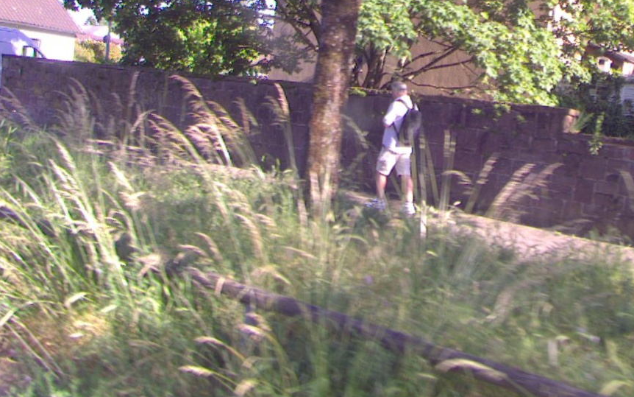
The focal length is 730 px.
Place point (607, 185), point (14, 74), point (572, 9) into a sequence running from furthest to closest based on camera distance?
point (14, 74) → point (572, 9) → point (607, 185)

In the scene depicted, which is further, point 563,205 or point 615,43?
point 615,43

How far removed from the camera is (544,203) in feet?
30.7

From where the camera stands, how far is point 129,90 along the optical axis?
14979 mm

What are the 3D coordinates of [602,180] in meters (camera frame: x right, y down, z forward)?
(3.64, -0.20, 8.83)

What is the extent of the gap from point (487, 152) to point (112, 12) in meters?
10.8

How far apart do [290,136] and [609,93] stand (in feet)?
31.2

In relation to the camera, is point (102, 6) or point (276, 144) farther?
point (102, 6)

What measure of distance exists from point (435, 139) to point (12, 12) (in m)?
32.3

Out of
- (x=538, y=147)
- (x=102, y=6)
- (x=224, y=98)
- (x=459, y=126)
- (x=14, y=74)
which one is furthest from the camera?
(x=14, y=74)

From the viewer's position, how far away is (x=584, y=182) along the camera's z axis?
353 inches

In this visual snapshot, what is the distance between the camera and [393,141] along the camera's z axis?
380 inches

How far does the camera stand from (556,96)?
1531 cm

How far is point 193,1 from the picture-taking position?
60.0 ft

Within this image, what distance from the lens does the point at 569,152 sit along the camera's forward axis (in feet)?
29.8

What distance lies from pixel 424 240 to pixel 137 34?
43.6 feet

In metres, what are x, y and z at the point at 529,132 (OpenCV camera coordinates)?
(2.87, -0.84, 9.45)

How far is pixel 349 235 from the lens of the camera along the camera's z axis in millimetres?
6055

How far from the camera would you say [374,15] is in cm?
993

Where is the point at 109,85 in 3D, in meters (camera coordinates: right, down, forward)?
(-4.09, -2.22, 15.34)

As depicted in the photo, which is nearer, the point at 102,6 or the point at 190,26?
the point at 102,6

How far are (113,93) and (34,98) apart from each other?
2.72 metres

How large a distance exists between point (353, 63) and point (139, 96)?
928cm
